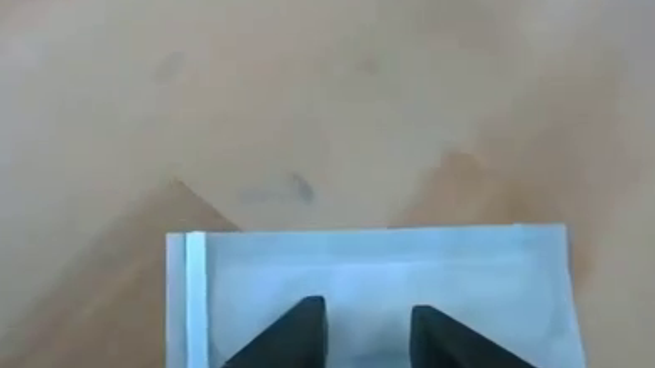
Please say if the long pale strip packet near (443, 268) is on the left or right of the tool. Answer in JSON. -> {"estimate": "right"}
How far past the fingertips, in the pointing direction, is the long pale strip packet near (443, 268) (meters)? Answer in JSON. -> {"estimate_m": 0.012}
